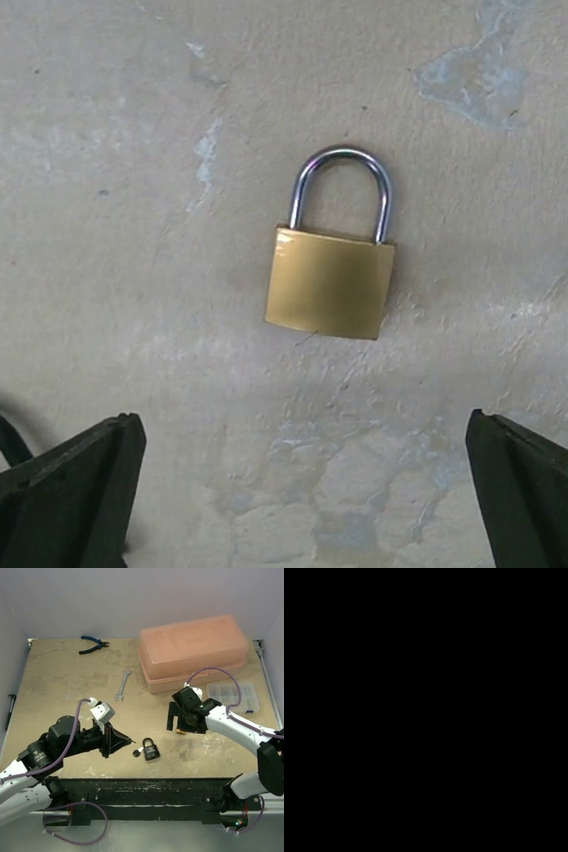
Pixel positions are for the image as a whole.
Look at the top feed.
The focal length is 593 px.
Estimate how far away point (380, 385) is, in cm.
20.3
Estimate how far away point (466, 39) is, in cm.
16.3
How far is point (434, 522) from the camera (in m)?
0.222
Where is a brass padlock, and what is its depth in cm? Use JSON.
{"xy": [332, 280], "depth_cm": 17.8}
